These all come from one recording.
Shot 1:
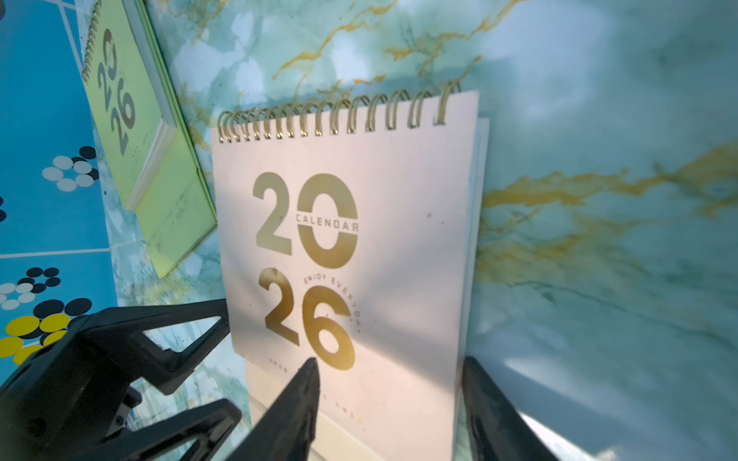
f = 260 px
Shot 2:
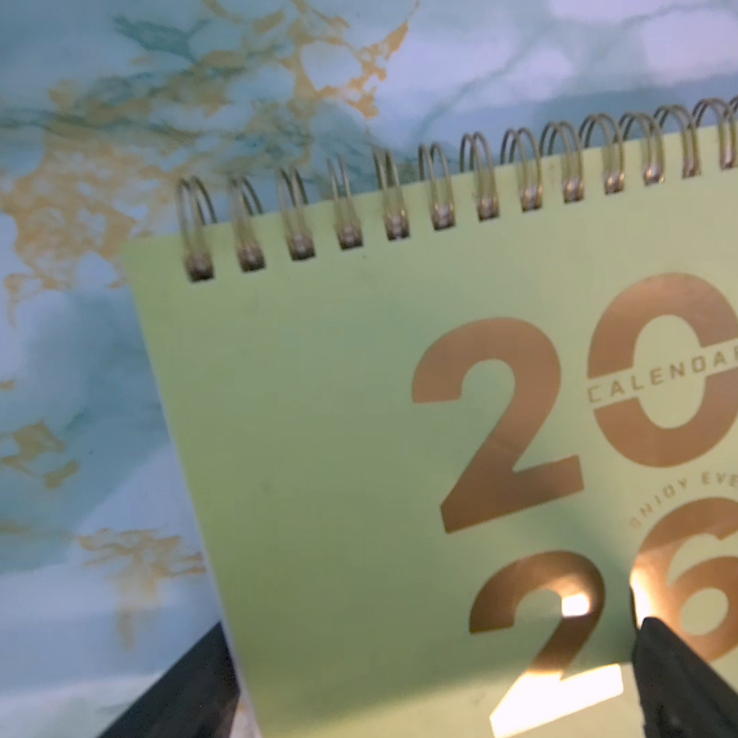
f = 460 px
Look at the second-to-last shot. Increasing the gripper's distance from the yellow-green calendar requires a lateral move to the right.
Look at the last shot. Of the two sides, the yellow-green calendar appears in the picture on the right.
